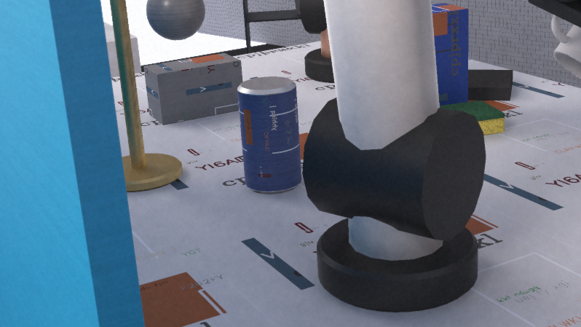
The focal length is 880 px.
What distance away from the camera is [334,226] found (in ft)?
2.660

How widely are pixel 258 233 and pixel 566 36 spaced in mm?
469

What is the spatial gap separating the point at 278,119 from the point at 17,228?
45.4cm

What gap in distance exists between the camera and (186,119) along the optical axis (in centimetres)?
128.4

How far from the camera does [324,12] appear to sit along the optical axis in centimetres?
141.6

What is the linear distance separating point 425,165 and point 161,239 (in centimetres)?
33.0

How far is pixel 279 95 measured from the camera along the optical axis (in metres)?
0.951

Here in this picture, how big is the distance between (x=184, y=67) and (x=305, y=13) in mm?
258

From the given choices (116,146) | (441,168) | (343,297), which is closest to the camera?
(116,146)

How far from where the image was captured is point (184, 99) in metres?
1.274

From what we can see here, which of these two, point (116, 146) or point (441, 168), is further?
point (441, 168)

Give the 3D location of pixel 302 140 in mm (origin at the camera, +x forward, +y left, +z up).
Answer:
(1165, -16, 30)

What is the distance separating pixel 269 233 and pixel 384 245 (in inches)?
7.26

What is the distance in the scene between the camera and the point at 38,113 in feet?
1.312

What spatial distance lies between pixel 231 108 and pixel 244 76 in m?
0.219

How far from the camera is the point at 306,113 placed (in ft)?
4.214

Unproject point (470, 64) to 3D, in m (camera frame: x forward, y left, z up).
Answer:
(1.498, -0.308, 0.170)

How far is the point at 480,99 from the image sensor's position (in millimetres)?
1290

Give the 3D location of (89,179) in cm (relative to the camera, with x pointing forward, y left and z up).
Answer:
(36.1, 8.3, -0.7)

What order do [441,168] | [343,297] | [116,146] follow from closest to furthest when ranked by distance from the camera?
[116,146] < [441,168] < [343,297]

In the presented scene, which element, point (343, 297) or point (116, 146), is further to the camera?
point (343, 297)

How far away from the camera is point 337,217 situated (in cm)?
91.8
